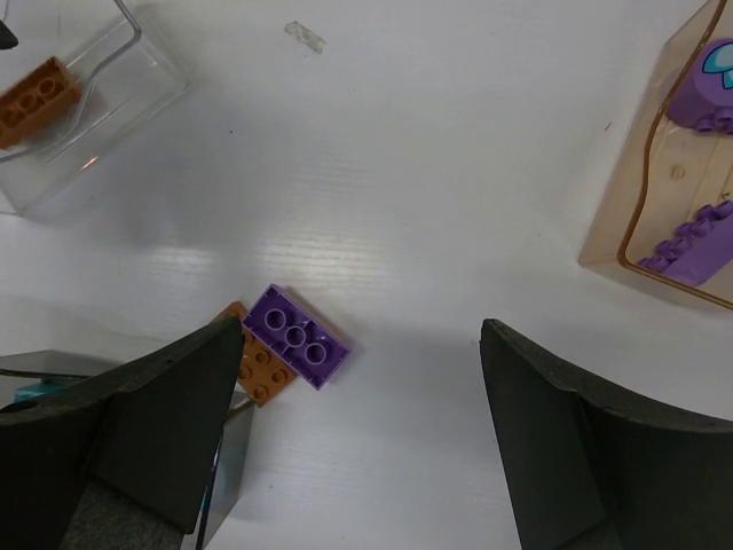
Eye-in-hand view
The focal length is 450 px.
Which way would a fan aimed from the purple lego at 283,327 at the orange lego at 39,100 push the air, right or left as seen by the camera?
left
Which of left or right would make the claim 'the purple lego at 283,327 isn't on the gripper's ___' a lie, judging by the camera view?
left
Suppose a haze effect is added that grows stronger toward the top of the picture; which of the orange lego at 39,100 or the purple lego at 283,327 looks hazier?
the orange lego
